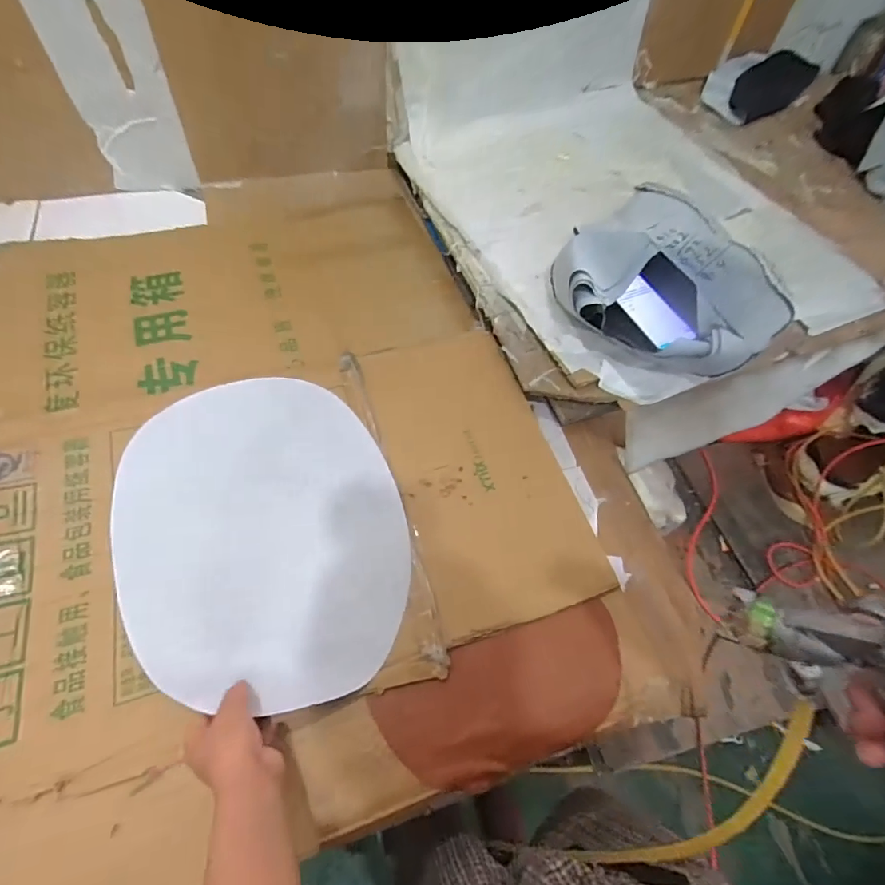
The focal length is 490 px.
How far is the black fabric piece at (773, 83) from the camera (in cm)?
111.0
